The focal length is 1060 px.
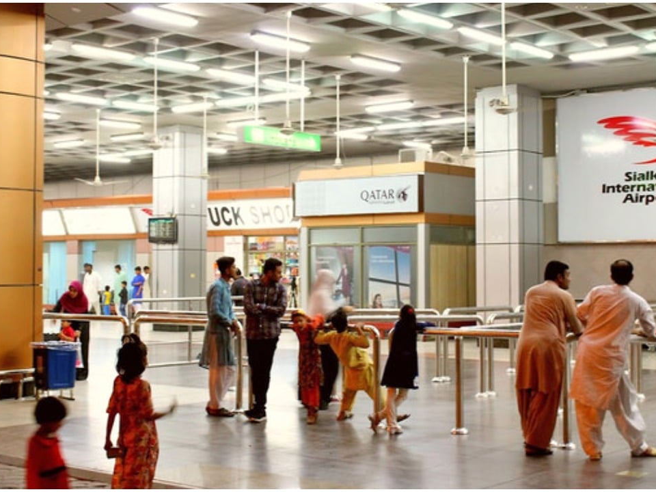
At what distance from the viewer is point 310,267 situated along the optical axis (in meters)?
24.5

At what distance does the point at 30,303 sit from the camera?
12.2 m

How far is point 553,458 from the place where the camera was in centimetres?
838

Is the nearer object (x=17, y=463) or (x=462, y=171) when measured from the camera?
(x=17, y=463)

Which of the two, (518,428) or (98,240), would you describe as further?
(98,240)

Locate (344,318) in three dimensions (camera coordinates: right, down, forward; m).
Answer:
(0.16, 0.71, 10.33)

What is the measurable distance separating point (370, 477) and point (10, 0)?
7259mm

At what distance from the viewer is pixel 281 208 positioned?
105ft

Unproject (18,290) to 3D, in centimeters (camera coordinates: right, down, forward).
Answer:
(-350, 50, 1211)

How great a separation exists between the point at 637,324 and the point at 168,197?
17.4 metres

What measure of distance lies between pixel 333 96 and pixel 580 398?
51.0 feet

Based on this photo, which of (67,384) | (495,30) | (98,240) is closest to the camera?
(67,384)

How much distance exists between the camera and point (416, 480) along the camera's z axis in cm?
750

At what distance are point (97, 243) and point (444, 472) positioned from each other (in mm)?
31826

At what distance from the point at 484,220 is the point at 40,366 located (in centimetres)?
1127

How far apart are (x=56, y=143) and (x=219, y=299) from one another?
2204 centimetres

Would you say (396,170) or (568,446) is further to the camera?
(396,170)

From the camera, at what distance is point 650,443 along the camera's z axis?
9.01m

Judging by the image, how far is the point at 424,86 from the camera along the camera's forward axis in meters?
21.6

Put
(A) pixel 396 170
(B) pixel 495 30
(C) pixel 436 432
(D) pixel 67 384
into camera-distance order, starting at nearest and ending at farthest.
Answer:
1. (C) pixel 436 432
2. (D) pixel 67 384
3. (B) pixel 495 30
4. (A) pixel 396 170

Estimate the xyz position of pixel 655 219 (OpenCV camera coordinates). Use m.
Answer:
(6.12, -0.49, 19.69)

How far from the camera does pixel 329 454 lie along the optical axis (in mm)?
8627

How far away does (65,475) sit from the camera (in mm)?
5414
